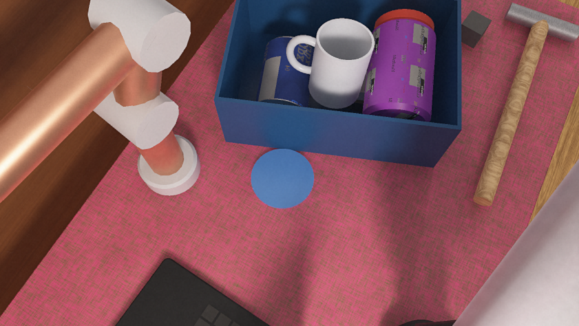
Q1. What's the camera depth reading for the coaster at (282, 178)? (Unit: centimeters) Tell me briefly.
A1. Looks like 66.9 cm.

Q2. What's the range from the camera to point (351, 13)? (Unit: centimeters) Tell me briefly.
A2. Roughly 69.7 cm from the viewpoint.

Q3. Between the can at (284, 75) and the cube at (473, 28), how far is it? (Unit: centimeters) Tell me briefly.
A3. Close to 31.2 cm.

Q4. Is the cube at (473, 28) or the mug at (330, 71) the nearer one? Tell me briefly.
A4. That's the mug.

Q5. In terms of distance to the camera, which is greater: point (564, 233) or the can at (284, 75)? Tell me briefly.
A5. The can at (284, 75).

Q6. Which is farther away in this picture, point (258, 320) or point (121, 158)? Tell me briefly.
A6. Point (121, 158) is the more distant one.

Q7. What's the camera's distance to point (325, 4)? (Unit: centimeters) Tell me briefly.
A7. Maybe 68.5 cm.

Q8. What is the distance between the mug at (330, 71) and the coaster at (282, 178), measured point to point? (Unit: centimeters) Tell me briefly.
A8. About 16.7 cm, straight-line.

